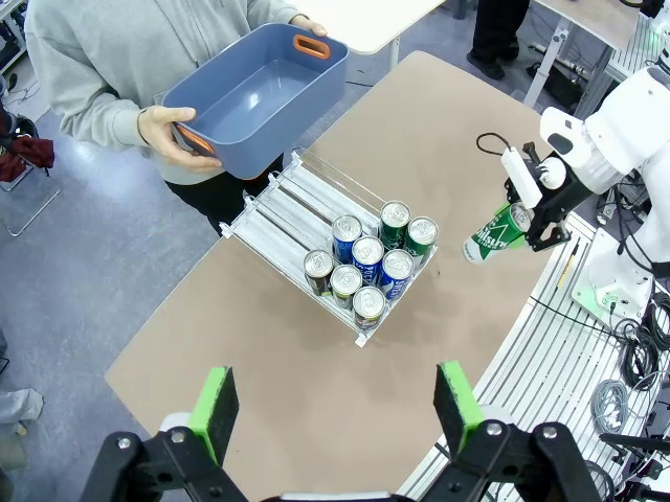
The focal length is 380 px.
Question: I'd like the distance from the camera to the dispenser at (x=298, y=200).
a: 27 cm
b: 46 cm
c: 15 cm
d: 81 cm
Answer: d

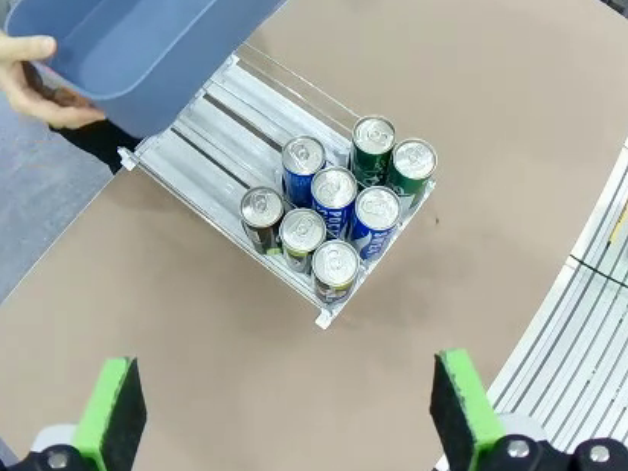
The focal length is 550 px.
Question: I'd like the distance from the camera to pixel (x=98, y=87).
a: 37 cm
b: 55 cm
c: 17 cm
d: 25 cm
Answer: b

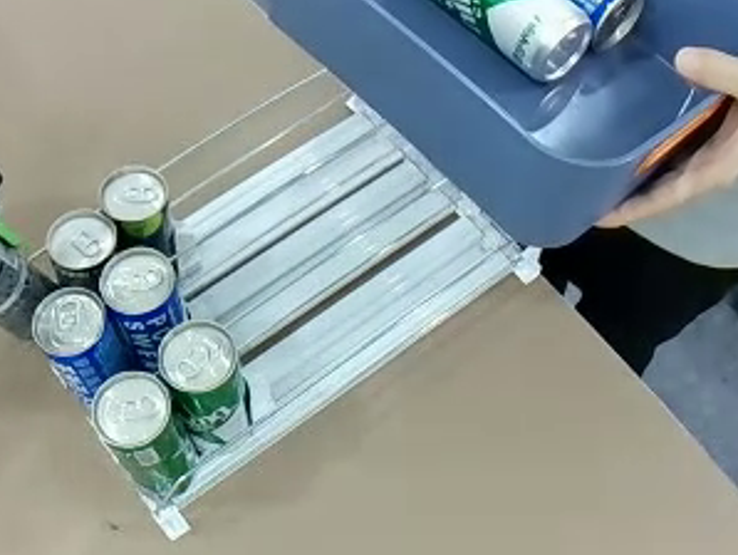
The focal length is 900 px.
Question: I'd like the distance from the camera to pixel (x=451, y=313).
a: 74 cm
b: 157 cm
Answer: a

